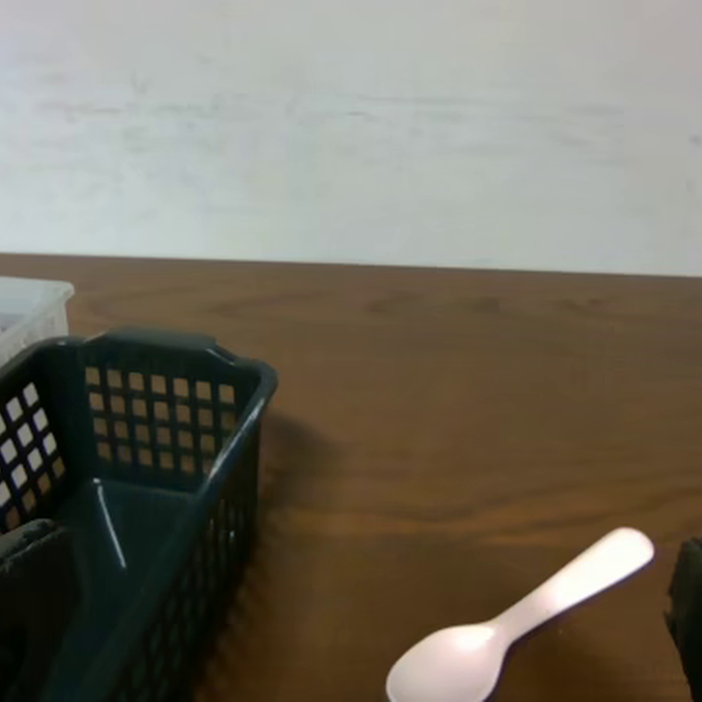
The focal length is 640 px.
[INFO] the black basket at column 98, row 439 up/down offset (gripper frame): 11.0 cm down
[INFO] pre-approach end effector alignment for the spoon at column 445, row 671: 3.1 cm right, 15.5 cm down
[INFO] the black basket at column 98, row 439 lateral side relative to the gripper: Left
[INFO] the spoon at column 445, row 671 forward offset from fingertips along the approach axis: 10.7 cm
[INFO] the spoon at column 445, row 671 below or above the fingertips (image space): Below
